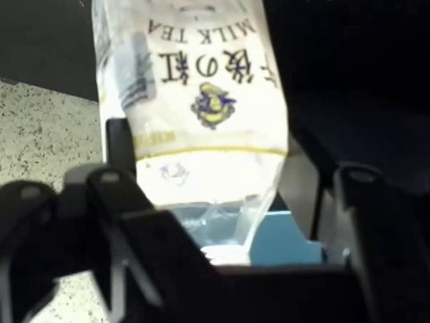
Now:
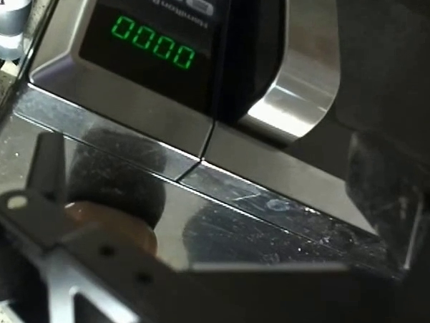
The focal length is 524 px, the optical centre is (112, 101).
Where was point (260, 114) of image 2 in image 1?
out of view
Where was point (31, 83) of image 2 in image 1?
out of view
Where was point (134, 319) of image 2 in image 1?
on the gripper
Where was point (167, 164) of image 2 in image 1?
out of view
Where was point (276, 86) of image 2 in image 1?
out of view
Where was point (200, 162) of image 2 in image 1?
out of view
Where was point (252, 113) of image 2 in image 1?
out of view
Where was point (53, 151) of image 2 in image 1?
on the gripper
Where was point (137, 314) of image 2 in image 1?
on the gripper
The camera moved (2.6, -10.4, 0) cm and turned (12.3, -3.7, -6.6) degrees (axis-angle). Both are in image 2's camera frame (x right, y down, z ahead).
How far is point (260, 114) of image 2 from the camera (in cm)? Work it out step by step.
In image 1: out of view, so can't triangulate
Estimated depth ≈ 24.4 cm
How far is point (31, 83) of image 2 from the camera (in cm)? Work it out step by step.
In image 1: out of view, so can't triangulate
Estimated depth ≈ 22.9 cm
